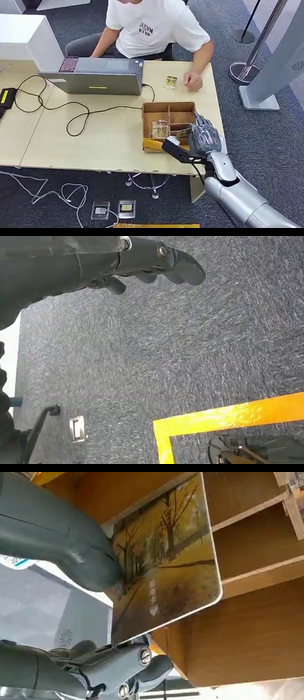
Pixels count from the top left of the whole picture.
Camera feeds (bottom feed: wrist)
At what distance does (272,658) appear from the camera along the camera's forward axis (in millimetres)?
180

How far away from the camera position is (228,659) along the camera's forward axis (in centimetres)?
19.4

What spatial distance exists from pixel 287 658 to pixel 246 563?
0.264ft

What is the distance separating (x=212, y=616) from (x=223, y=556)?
3.26 inches

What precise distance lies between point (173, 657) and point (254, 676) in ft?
0.179

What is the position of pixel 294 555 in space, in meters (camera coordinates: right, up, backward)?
(0.060, 0.013, -0.122)

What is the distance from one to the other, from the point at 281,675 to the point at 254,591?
0.061 m

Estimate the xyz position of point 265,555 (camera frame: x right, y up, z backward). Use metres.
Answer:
(0.051, 0.014, -0.129)

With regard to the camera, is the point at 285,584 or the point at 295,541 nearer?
the point at 295,541

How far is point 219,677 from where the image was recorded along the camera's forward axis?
191mm

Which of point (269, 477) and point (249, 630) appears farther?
point (249, 630)

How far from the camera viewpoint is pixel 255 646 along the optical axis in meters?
0.188

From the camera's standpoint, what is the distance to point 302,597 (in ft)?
0.611

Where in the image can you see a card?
(166, 560)

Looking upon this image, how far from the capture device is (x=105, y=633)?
55.43 inches

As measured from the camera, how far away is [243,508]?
0.379ft

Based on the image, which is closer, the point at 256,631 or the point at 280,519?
the point at 280,519

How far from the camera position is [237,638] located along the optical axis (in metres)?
0.197
